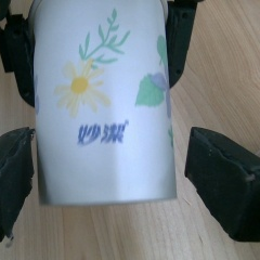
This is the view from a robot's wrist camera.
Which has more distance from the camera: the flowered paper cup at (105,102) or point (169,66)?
Point (169,66) is further.
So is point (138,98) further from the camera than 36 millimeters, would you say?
yes
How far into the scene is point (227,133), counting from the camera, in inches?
It's roughly 8.2 inches from the lens.
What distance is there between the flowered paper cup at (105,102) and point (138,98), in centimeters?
That's roughly 1.2 centimeters.
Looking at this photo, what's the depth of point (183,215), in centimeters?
It's 17.4 centimeters away.
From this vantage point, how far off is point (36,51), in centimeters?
About 9.4 centimeters.
